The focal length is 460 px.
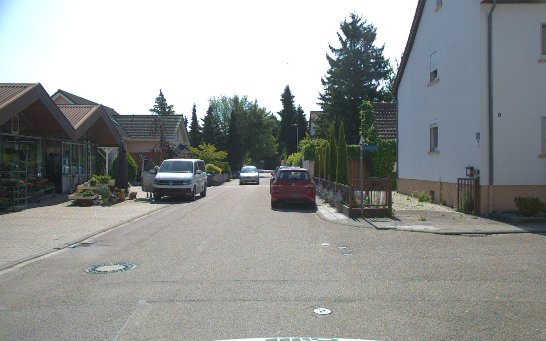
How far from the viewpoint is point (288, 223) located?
1298 centimetres

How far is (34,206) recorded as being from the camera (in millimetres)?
18887

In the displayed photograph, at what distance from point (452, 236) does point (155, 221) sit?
8.40 m

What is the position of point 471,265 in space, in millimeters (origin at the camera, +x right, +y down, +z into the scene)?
(3100, 1494, 7333)

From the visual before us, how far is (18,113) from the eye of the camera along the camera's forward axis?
17.0 meters

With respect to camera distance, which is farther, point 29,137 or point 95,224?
point 29,137

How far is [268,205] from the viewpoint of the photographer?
18.6m

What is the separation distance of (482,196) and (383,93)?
39.9 m

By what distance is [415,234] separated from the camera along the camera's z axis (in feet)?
35.4

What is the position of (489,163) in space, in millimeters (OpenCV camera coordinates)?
(6593, -136, 14249)

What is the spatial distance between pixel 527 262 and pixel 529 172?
25.5ft

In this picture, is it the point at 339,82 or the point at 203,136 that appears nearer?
the point at 339,82

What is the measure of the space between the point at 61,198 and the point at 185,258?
636 inches

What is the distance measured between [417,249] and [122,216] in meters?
10.5

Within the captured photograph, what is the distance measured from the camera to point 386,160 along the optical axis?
28.4 m

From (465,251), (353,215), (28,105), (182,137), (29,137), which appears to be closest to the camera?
(465,251)

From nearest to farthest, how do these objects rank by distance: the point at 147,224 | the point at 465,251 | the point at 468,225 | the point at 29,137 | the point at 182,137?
1. the point at 465,251
2. the point at 468,225
3. the point at 147,224
4. the point at 29,137
5. the point at 182,137

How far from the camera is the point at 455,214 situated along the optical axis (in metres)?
14.4

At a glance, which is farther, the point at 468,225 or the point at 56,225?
the point at 56,225

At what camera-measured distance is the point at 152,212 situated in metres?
16.7

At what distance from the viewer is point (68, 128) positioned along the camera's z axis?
68.8 feet

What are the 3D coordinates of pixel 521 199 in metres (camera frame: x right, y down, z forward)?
(7.01, 0.87, 13.19)

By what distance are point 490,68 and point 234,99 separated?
174 ft
